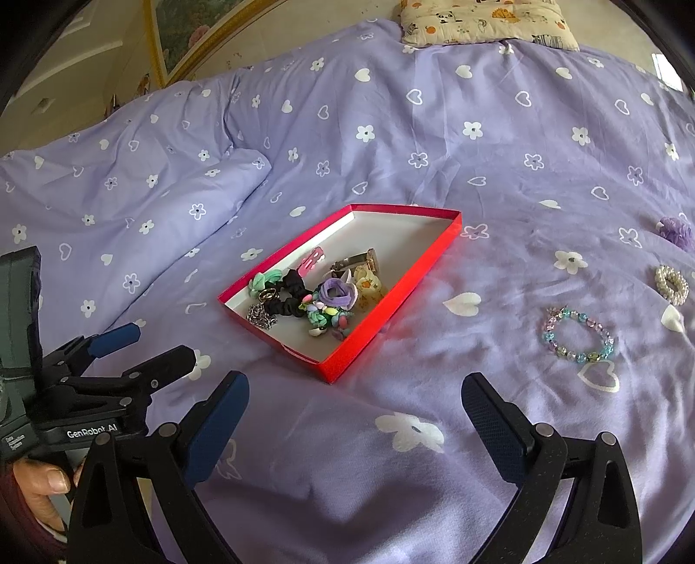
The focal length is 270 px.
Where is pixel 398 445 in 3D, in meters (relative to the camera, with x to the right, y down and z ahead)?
(0.023, 0.074, 0.117)

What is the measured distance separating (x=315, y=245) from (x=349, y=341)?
255 mm

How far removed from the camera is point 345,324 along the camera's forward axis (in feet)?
0.810

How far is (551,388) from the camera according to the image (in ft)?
0.440

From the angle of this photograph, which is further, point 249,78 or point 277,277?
point 249,78

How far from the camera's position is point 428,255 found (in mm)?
280

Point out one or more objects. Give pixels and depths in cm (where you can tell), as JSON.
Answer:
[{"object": "purple scrunchie", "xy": [675, 231]}, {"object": "pearl ring", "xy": [672, 284]}, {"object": "red tray", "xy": [391, 303], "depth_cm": 24.1}, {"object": "beaded bracelet", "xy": [577, 334]}]

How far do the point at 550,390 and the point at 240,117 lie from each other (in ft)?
3.229

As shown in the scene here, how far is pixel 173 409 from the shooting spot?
192 mm

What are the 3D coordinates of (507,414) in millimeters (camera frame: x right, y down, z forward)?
(52, 39, 73)

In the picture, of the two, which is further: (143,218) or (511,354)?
(143,218)

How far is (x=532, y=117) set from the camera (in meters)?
0.361

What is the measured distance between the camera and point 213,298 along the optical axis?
1.211 feet

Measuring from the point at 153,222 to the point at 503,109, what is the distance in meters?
0.832

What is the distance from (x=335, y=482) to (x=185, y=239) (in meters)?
0.640

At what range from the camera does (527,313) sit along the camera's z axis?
0.647 feet

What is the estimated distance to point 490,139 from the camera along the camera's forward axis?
0.421m
